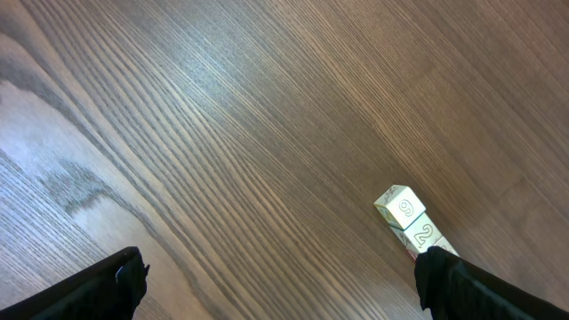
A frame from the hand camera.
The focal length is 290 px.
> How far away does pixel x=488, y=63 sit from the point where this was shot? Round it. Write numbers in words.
thirty-two centimetres
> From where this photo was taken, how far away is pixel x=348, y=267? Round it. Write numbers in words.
twenty-nine centimetres
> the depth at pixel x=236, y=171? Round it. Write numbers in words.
twenty-eight centimetres
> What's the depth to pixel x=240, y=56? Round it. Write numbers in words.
twenty-eight centimetres
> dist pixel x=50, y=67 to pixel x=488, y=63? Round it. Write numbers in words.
forty-five centimetres
